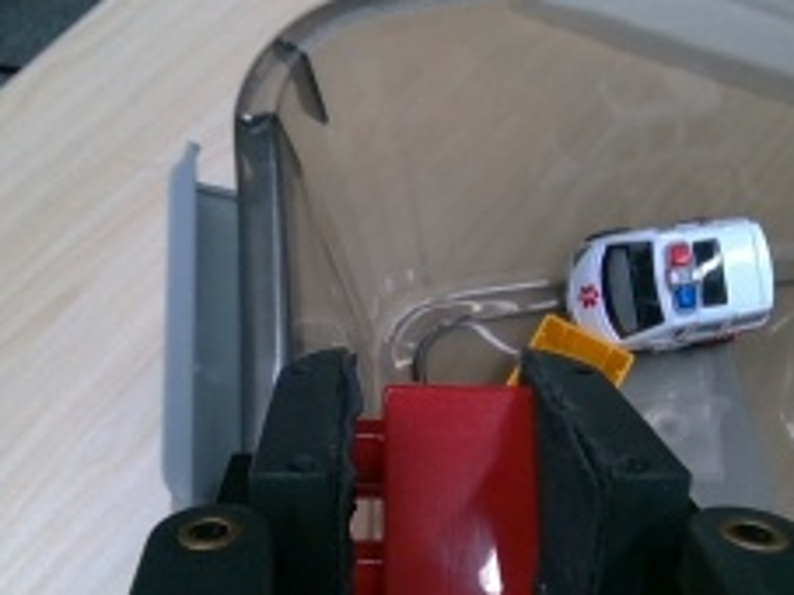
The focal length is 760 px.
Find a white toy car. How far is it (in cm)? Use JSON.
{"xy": [666, 285], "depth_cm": 23.8}
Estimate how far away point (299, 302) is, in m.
0.170
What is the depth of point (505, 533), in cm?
9.5
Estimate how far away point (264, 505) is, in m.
0.078
